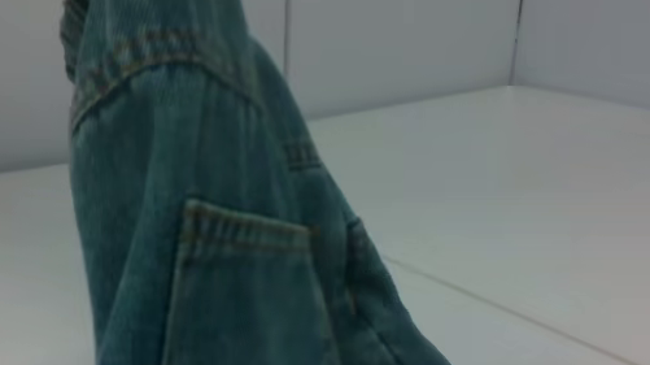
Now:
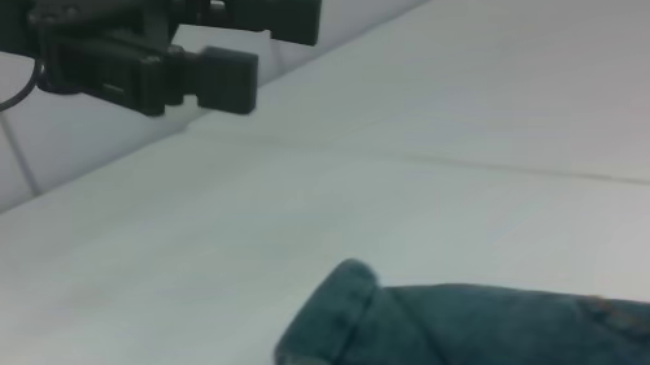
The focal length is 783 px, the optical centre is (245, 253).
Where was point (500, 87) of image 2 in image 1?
[553, 221]
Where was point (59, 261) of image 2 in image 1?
out of view
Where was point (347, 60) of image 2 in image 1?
[361, 132]
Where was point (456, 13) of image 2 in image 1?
[493, 117]
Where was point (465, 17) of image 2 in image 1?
[504, 125]
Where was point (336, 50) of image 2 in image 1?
[350, 117]
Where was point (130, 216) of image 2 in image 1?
[42, 246]
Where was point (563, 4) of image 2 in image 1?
[624, 144]
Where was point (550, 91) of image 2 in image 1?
[622, 246]
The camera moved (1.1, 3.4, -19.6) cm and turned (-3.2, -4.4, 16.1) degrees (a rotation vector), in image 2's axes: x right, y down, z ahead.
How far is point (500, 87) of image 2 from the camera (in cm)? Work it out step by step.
In image 1: (553, 221)
Lens distortion: small
With the camera's turn undone = (553, 221) rotated by (3.2, 4.4, -16.1) degrees = (598, 79)
Disparity in x = 598 − 500 = 98 px
Pixels from centre = 598 − 245 = 353 px
Depth = (focal length × move right − pixels from centre × move ahead) ÷ disparity = (783 × 1.1 − 353 × (-19.6)) ÷ 98 = (861.3 − (-6918.8)) ÷ 98 = 7780.1 ÷ 98 = 79.4 cm
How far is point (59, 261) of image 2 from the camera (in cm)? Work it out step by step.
In image 1: out of view, so can't triangulate
Estimated depth ≈ 71.1 cm
